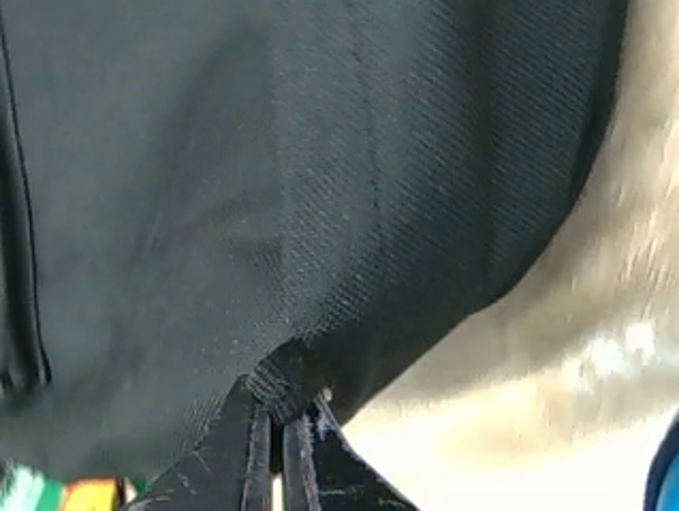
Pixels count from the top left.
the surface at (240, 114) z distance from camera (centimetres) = 22
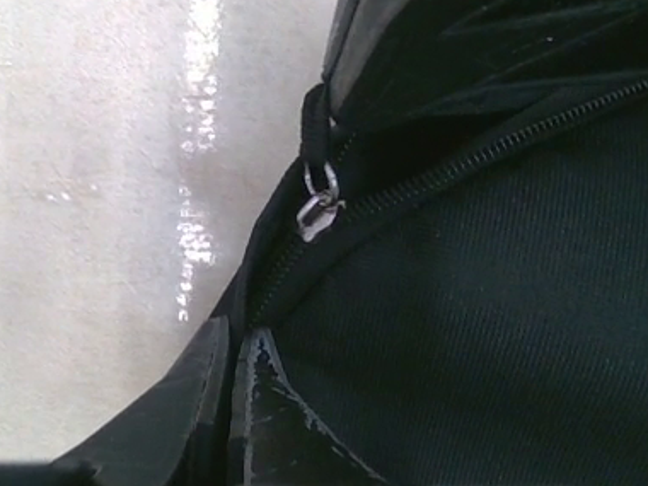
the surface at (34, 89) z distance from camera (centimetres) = 23
